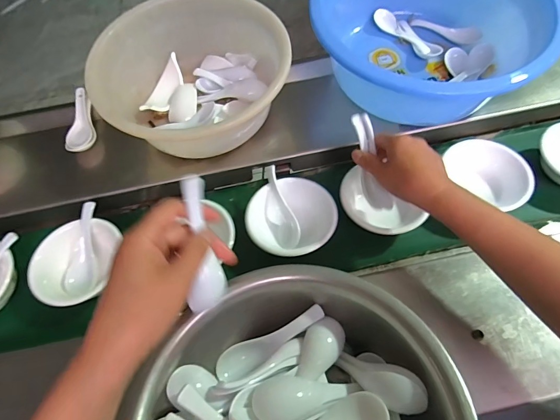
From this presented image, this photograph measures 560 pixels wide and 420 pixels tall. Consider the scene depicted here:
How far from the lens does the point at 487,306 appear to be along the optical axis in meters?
0.400

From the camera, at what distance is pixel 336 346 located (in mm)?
337

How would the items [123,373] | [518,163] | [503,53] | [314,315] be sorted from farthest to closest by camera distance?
[503,53], [518,163], [314,315], [123,373]

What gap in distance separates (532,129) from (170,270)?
0.585 metres

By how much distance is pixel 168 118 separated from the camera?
22.14 inches

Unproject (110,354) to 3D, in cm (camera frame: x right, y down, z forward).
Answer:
(-10.5, 9.0, 22.5)

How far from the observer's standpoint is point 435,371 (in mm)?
278

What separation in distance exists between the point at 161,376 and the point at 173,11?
497mm

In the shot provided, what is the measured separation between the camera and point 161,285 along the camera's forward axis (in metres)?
0.244

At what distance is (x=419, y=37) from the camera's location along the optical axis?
60.4 centimetres

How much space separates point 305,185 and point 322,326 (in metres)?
0.199

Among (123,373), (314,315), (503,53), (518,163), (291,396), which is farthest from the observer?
(503,53)

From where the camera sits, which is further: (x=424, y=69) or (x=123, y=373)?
(x=424, y=69)

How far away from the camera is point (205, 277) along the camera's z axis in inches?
11.84

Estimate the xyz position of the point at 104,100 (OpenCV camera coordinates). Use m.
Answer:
(-0.220, -0.138, 0.456)

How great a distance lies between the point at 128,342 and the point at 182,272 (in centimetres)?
5.6

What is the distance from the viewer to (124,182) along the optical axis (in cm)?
53.3

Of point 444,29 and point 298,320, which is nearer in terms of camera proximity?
point 298,320

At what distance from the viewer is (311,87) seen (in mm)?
644

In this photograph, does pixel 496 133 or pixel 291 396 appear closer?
pixel 291 396

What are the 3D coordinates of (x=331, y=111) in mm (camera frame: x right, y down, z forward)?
(94, -178, 657)

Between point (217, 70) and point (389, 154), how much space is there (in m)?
0.320

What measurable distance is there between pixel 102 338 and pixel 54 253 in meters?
0.296
